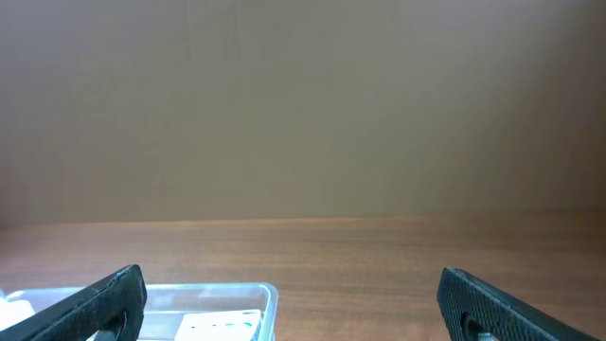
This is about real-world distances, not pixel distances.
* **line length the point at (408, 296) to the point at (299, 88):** 0.384 m
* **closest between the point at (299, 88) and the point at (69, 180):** The point at (299, 88)
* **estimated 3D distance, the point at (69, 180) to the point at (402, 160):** 0.761 m
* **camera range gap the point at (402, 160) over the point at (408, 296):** 0.178 m
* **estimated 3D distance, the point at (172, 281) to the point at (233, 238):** 0.144 m
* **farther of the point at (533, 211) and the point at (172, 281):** The point at (533, 211)
